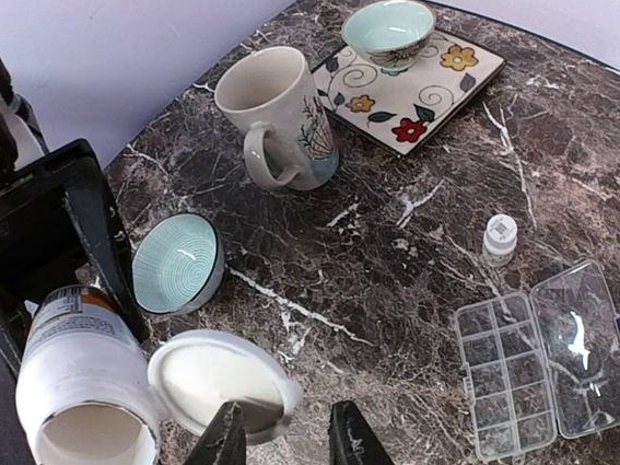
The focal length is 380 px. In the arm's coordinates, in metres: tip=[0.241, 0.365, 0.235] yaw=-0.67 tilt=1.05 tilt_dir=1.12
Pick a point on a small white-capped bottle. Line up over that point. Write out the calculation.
Small white-capped bottle: at (501, 229)
Going straight down, the gripper lands at: (287, 417)
Gap right in the image ≈ 0.115 m
Gap up in the image ≈ 0.132 m
Image right, in the arm's axes = (cos(yaw), sin(yaw)) = (cos(-0.67), sin(-0.67)) = (0.784, -0.621)
Image up, in the arm's axes = (-sin(yaw), cos(yaw)) = (0.621, 0.784)
Move = gap right · image right + gap up · image up = 0.115 · (0.784, -0.621) + 0.132 · (0.621, 0.784) = (0.172, 0.032) m
Target = tip + move = (0.241, 0.365) + (0.172, 0.032) = (0.413, 0.397) m
Length of the move = √(0.172² + 0.032²) = 0.175 m
Already lined up (within 0.02 m)? 0.175 ≥ 0.02, so no
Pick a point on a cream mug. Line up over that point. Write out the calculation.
Cream mug: at (278, 130)
Going straight down, the gripper lands at: (287, 417)
Gap right in the image ≈ -0.051 m
Gap up in the image ≈ 0.239 m
Image right, in the arm's axes = (cos(yaw), sin(yaw)) = (cos(-0.67), sin(-0.67)) = (0.784, -0.621)
Image up, in the arm's axes = (-sin(yaw), cos(yaw)) = (0.621, 0.784)
Move = gap right · image right + gap up · image up = -0.051 · (0.784, -0.621) + 0.239 · (0.621, 0.784) = (0.108, 0.219) m
Target = tip + move = (0.241, 0.365) + (0.108, 0.219) = (0.349, 0.584) m
Length of the move = √(0.108² + 0.219²) = 0.244 m
Already lined up (within 0.02 m)? 0.244 ≥ 0.02, so no
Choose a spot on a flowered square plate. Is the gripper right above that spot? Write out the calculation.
Flowered square plate: at (399, 108)
Going straight down, the gripper lands at: (287, 417)
Gap right in the image ≈ 0.063 m
Gap up in the image ≈ 0.331 m
Image right, in the arm's axes = (cos(yaw), sin(yaw)) = (cos(-0.67), sin(-0.67)) = (0.784, -0.621)
Image up, in the arm's axes = (-sin(yaw), cos(yaw)) = (0.621, 0.784)
Move = gap right · image right + gap up · image up = 0.063 · (0.784, -0.621) + 0.331 · (0.621, 0.784) = (0.255, 0.220) m
Target = tip + move = (0.241, 0.365) + (0.255, 0.220) = (0.496, 0.585) m
Length of the move = √(0.255² + 0.220²) = 0.337 m
Lined up (within 0.02 m)? 0.337 ≥ 0.02, so no
